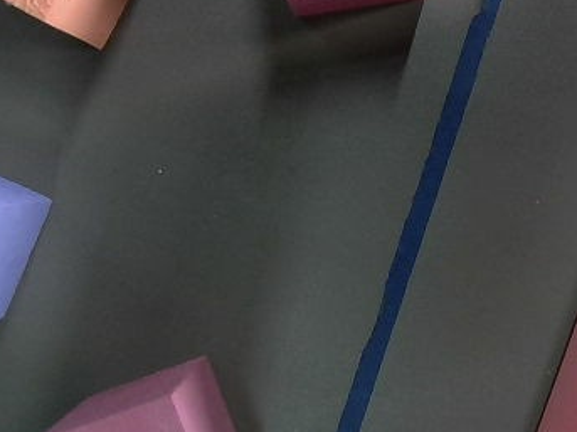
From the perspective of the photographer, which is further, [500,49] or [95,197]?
[95,197]

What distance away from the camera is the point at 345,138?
35.4 cm

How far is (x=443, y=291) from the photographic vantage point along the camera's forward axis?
353 mm

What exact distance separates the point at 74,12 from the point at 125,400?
15.9 centimetres

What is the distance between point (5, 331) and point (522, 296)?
238 millimetres

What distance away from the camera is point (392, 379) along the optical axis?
0.358 meters

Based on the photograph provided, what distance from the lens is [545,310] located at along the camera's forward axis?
34.7 cm

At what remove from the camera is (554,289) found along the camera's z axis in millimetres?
346

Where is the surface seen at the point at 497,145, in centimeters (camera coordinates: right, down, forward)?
(9.5, -3.2, 34.6)

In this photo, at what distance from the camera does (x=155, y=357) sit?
371mm

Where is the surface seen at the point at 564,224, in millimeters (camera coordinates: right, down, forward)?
(126, 4, 344)

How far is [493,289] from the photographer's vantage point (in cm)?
35.0

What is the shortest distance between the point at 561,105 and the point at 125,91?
0.651 ft

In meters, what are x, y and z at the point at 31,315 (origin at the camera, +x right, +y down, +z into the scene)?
(-0.117, 0.045, 0.377)

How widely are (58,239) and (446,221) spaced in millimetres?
178

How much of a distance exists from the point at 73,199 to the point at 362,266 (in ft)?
0.445

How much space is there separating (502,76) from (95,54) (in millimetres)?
185

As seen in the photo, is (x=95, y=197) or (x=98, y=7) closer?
(x=98, y=7)

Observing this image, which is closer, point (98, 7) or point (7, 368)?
point (98, 7)

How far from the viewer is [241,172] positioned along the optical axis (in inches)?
14.21

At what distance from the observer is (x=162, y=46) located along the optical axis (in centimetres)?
36.2
